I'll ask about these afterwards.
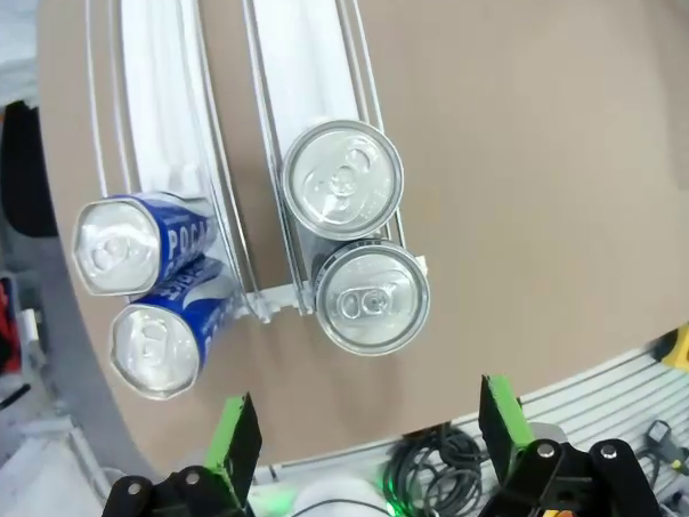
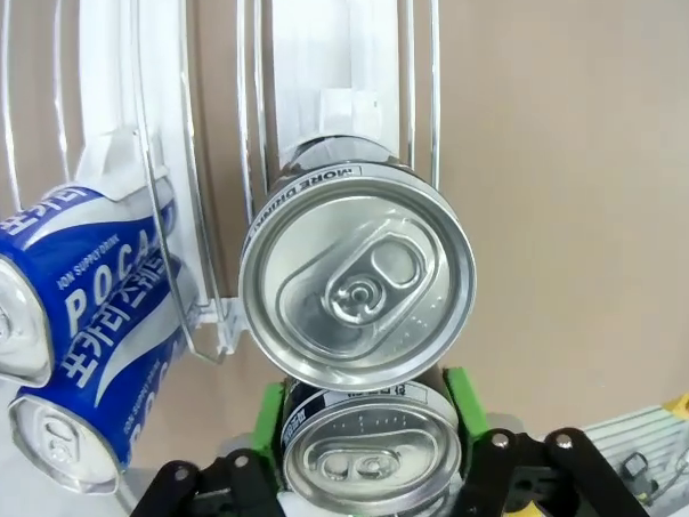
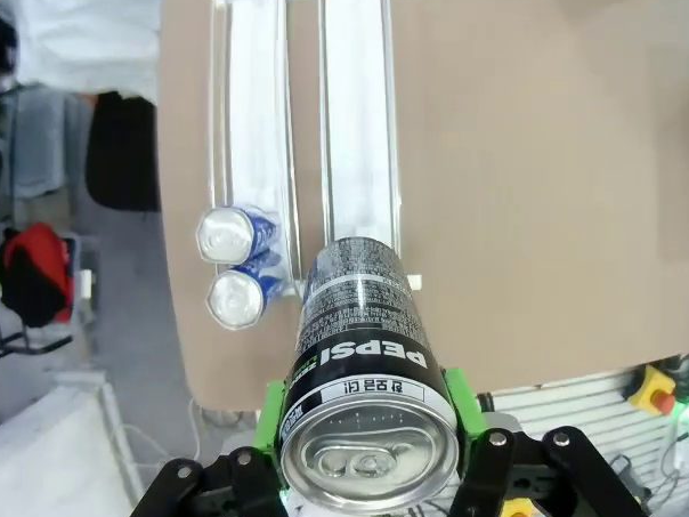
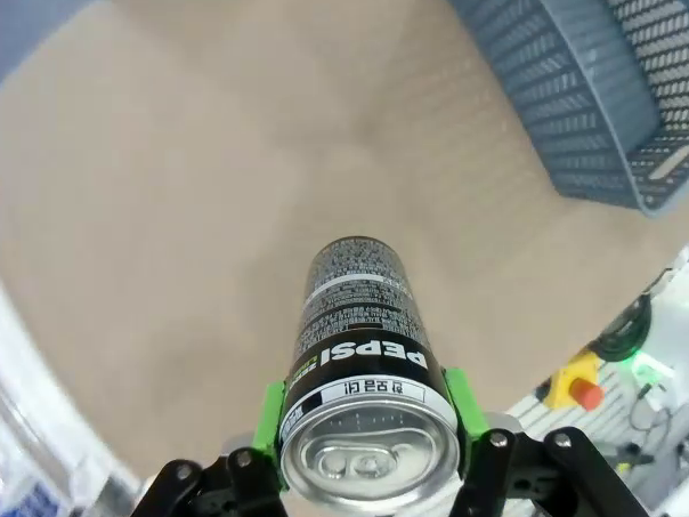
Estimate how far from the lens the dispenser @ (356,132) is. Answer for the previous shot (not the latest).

456 millimeters

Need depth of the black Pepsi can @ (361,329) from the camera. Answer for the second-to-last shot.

134 millimeters

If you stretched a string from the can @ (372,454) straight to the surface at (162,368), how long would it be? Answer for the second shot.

113 millimeters

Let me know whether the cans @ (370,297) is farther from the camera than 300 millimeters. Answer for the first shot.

no

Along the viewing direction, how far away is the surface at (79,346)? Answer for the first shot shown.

1207 millimeters

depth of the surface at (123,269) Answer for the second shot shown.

154 millimeters

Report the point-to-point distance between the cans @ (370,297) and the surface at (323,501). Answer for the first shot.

408 millimeters

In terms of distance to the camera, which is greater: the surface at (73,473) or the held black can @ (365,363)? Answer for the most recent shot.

the surface at (73,473)

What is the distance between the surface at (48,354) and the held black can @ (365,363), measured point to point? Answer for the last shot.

380 millimeters

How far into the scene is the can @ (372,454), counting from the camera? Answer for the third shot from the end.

108 millimeters

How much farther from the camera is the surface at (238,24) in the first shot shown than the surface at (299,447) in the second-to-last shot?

186 millimeters

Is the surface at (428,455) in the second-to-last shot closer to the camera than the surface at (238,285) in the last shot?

yes

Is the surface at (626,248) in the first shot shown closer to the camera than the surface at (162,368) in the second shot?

no

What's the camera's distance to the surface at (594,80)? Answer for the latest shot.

361 millimeters

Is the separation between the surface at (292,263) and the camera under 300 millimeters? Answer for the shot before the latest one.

no

